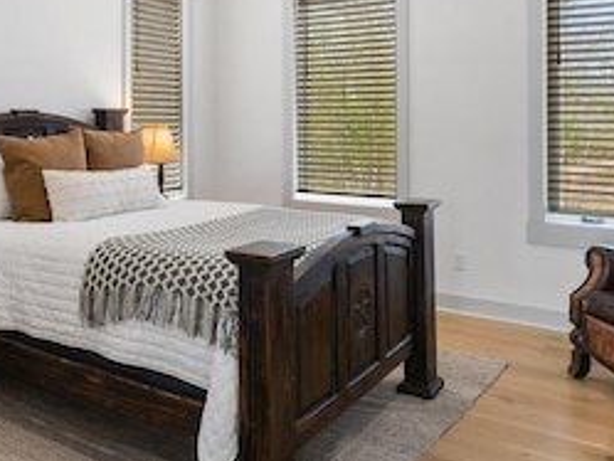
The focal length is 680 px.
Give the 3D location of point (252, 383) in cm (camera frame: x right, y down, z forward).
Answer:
(-19, 46, 219)

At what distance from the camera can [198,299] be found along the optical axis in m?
2.32

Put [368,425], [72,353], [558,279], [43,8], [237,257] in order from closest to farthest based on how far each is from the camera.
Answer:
1. [237,257]
2. [72,353]
3. [368,425]
4. [43,8]
5. [558,279]

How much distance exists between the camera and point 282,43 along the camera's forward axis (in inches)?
215

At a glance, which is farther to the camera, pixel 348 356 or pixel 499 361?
pixel 499 361

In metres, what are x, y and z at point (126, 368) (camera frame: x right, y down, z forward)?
(-0.70, 0.52, 2.57)

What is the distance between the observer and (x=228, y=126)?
19.0ft

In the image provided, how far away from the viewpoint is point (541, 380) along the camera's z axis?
12.9ft

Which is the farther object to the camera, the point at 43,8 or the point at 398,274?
the point at 43,8

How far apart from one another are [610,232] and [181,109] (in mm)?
3081

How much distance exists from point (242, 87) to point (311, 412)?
145 inches

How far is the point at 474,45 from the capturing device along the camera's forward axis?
4831 mm

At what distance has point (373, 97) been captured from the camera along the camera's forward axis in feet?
17.2

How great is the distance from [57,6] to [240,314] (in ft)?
9.53

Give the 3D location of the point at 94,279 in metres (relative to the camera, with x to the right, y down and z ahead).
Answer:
(-0.83, 0.19, 2.56)

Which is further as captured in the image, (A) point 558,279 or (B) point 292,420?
(A) point 558,279

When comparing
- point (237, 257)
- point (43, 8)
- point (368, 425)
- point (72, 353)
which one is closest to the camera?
point (237, 257)

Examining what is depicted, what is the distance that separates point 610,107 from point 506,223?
950mm

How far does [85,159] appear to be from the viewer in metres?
3.75

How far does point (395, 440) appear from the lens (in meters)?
3.12

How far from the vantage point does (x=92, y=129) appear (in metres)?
4.30

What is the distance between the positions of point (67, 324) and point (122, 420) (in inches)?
25.4

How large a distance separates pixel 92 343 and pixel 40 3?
96.7 inches
